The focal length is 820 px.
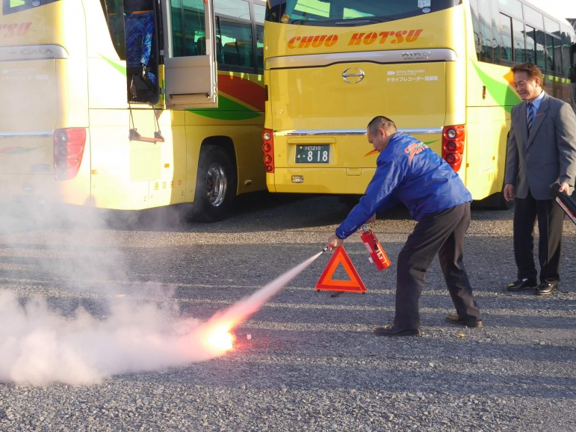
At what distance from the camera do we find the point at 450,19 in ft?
30.9

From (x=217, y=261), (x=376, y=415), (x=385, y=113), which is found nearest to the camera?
(x=376, y=415)

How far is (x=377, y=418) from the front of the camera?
4.07 metres

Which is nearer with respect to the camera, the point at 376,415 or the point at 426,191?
the point at 376,415

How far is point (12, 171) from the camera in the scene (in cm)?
861

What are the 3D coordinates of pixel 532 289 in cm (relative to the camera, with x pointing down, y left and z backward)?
(62, -206, -697)

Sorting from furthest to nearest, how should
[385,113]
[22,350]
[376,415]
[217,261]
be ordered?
[385,113] → [217,261] → [22,350] → [376,415]

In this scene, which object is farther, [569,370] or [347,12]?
[347,12]

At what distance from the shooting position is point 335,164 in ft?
33.5

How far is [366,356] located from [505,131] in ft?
23.7

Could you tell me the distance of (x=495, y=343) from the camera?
5.39 metres

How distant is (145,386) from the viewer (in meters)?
4.53

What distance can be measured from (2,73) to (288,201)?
20.2ft

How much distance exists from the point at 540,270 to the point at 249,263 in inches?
110

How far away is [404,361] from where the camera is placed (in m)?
4.99

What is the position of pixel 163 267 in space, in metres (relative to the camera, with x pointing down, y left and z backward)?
(0.51, 1.22, -8.02)

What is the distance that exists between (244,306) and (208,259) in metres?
2.12

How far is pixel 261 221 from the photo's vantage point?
11.4 metres

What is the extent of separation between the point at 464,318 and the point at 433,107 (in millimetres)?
4391

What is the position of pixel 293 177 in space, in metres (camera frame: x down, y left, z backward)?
(-0.49, -0.08, -10.44)

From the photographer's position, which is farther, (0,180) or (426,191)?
(0,180)

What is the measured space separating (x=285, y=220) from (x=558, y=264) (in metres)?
5.19

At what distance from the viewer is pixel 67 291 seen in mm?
6946
